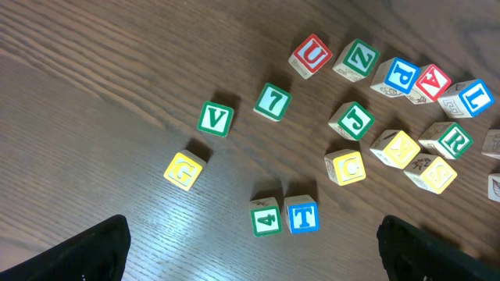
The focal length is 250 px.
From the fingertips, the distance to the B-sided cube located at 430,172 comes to 10.0 inches.
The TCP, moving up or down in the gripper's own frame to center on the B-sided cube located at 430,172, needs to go 2.9 inches down.
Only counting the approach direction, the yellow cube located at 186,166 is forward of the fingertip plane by 5.8 inches.
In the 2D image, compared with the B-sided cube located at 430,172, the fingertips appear lower.
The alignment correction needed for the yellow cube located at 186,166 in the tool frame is 2.6 inches left and 2.5 inches down.
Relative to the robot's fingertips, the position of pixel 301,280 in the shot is lower.
